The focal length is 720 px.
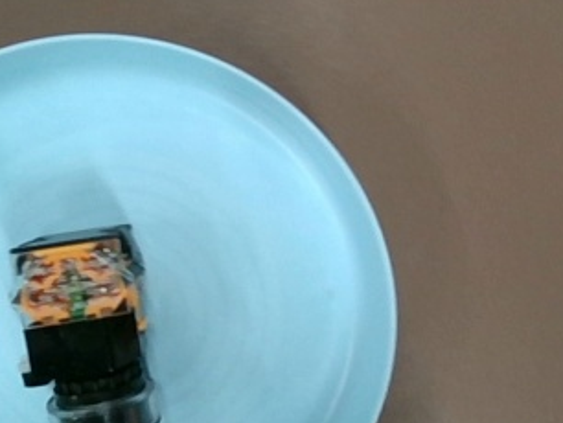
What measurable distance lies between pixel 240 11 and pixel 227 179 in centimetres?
5.6

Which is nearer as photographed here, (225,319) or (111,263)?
(111,263)

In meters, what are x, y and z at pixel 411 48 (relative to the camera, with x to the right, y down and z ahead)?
(0.044, -0.055, 0.241)

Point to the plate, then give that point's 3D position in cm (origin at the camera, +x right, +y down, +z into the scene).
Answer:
[260, 192], at (-0.7, -0.7, 24.2)

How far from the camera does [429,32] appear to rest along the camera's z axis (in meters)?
0.241

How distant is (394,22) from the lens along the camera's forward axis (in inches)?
9.44

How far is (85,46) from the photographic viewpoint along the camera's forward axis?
22.3 centimetres

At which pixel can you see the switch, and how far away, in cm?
(89, 341), 21.9 cm

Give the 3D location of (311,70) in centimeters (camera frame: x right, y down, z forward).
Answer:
(1.0, -4.7, 24.1)

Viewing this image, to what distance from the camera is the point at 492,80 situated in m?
0.244

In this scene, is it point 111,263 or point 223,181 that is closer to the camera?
point 111,263

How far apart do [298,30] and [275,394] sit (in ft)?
0.414

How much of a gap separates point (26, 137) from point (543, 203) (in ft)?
0.587

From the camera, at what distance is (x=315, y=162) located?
234 millimetres

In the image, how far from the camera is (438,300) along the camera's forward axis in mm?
254

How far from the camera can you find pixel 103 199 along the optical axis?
0.793 ft

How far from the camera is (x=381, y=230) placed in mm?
228

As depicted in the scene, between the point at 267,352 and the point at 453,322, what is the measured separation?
0.068m
